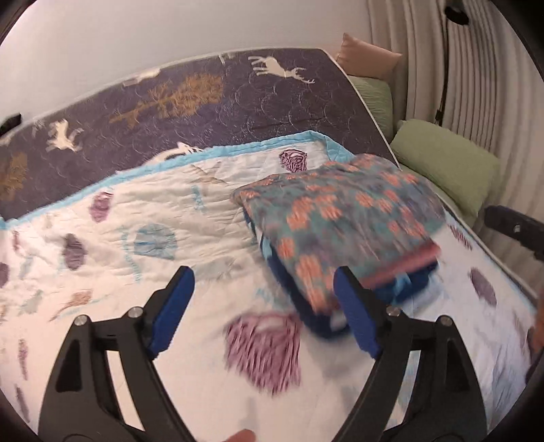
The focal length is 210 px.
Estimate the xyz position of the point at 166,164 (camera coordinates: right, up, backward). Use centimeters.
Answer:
(-25.5, 13.5, -49.9)

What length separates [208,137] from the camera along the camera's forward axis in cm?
57.5

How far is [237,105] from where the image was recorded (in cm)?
63.5

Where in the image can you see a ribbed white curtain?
(476, 78)

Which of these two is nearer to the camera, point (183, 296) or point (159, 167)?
point (183, 296)

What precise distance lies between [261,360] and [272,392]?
3.9 cm

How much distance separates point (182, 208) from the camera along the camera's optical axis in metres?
0.449

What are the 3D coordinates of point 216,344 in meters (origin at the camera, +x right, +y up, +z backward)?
(-0.051, -0.140, -0.192)

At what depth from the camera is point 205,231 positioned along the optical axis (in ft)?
1.445

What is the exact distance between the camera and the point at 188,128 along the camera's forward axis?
0.585 meters

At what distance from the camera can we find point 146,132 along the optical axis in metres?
0.563

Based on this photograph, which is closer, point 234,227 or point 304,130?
point 234,227

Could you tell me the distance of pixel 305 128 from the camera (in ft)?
2.145

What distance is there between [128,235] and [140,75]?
0.704m

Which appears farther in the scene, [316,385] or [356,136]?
[356,136]

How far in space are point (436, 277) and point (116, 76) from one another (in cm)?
122.7

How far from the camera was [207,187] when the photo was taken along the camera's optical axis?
47.9cm

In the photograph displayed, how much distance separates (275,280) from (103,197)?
48.7 centimetres
